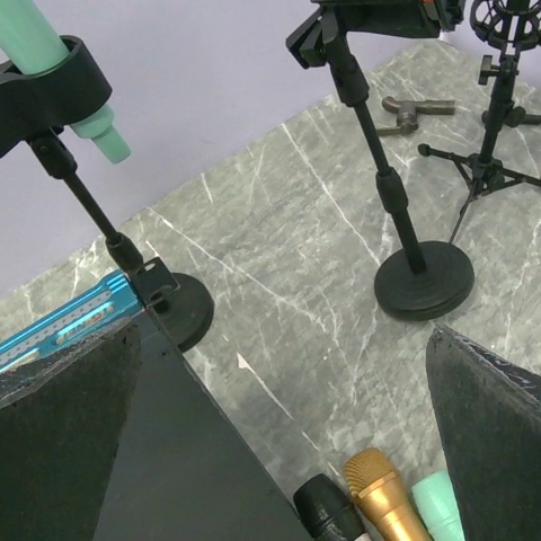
Q: If a hook dragged the microphone at pixel 375,484 horizontally until it lined up with the picture's centre, would it move right or left? Answer in JSON.
A: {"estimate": "left"}
Q: Judging by the camera image, is 'the gripper is not to the left of the black stand fitting at pixel 10,107' true or false? Answer in JSON.
A: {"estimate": "true"}
Q: If this image were projected onto a see-through screen, is the black stand fitting at pixel 10,107 on the right or left for viewers on the projector's side? Answer in JSON.
A: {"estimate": "left"}
